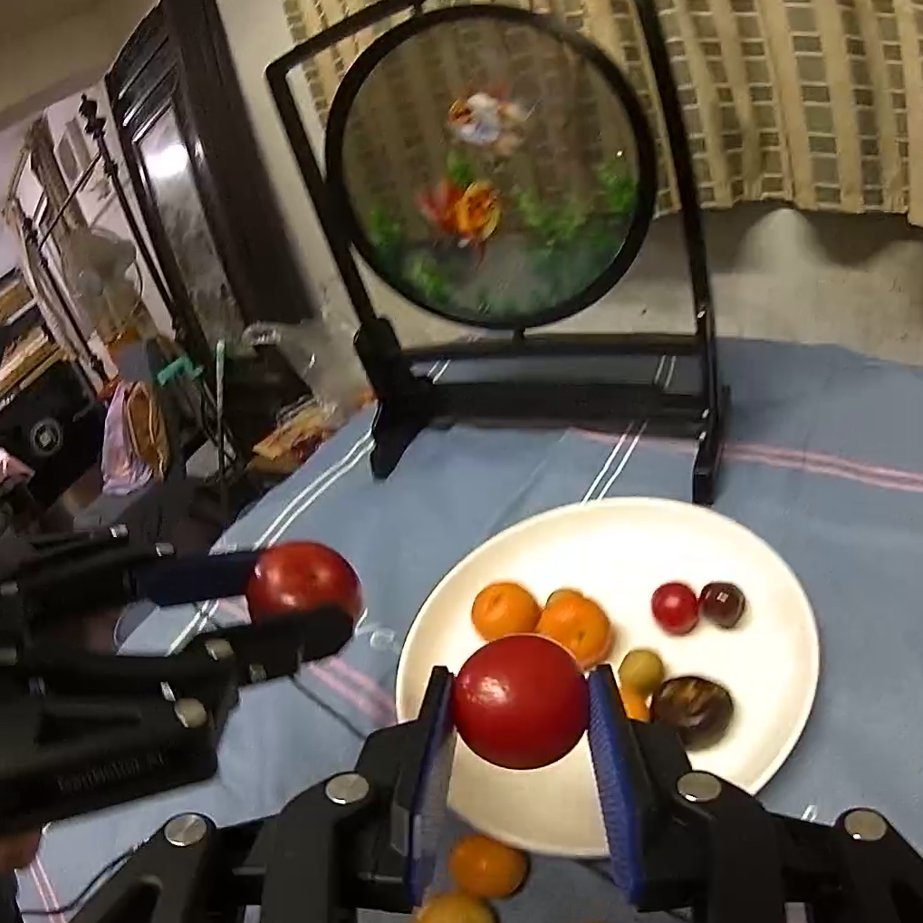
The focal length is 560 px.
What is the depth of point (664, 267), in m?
0.985
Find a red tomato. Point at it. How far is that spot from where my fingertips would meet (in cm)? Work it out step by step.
Where the fingertips would meet: pixel (530, 695), depth ≈ 12.9 cm
Red tomato: pixel (520, 696), depth ≈ 10.7 cm
Forward = object depth − fingertip depth = 10.7 − 12.9 = -2.2 cm
Right of the fingertips ≈ -0.2 cm
Down from the fingertips ≈ -0.6 cm
Straight-line distance = √(forward² + right² + down²) = √((-2.2)² + (-0.2)² + (-0.6)²) = 2.3 cm
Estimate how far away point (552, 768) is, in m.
0.300
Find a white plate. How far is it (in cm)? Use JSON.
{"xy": [615, 549], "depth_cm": 39.9}
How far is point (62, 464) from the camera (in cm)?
323.7
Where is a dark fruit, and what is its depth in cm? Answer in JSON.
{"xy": [721, 601], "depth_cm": 32.2}
